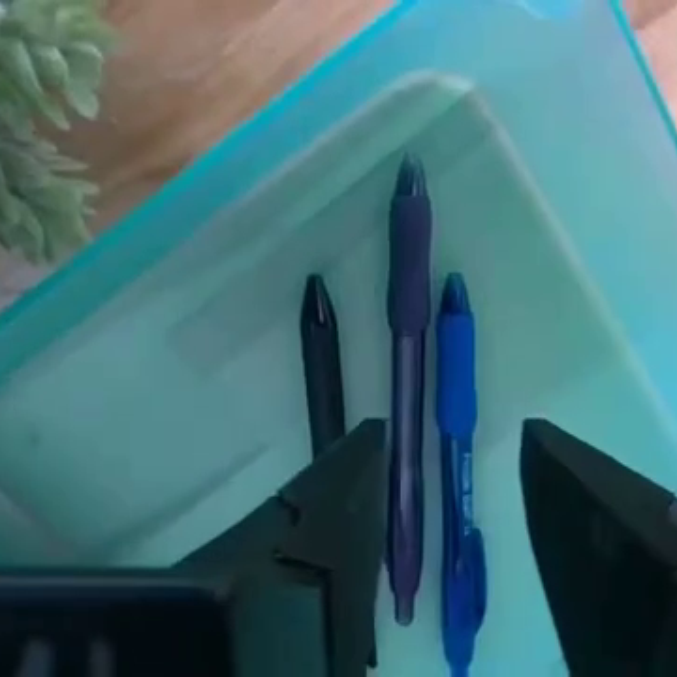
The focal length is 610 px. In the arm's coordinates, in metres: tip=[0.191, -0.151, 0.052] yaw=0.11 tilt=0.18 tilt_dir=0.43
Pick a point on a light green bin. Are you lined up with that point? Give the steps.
Light green bin: pixel (179, 377)
Where the gripper would land: (407, 347)
Error right in the picture ≈ -0.063 m
Error up in the picture ≈ -0.008 m
Picture right, in the arm's axes = (cos(yaw), sin(yaw)) = (cos(0.11), sin(0.11)) = (0.994, 0.110)
Picture up, in the arm's axes = (-sin(yaw), cos(yaw)) = (-0.110, 0.994)
Move = error right × picture right + error up × picture up = -0.063 × (0.994, 0.110) + (-0.008) × (-0.110, 0.994) = (-0.062, -0.015) m
New position = tip + move = (0.191, -0.151) + (-0.062, -0.015) = (0.129, -0.166) m
Length of the move = √((-0.062)² + (-0.015)²) = 0.064 m
Lined up (within 0.02 m)? 0.064 ≥ 0.02, so no
